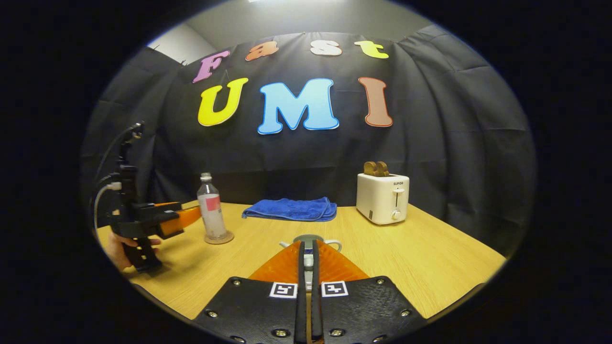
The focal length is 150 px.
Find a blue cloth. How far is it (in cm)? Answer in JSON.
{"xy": [283, 209], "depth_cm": 53.7}
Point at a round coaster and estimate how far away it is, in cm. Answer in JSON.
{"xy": [228, 238], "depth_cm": 34.6}
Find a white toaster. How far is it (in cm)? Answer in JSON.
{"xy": [381, 190], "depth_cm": 39.7}
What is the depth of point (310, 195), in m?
0.65
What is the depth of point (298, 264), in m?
0.09
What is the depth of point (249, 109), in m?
0.62
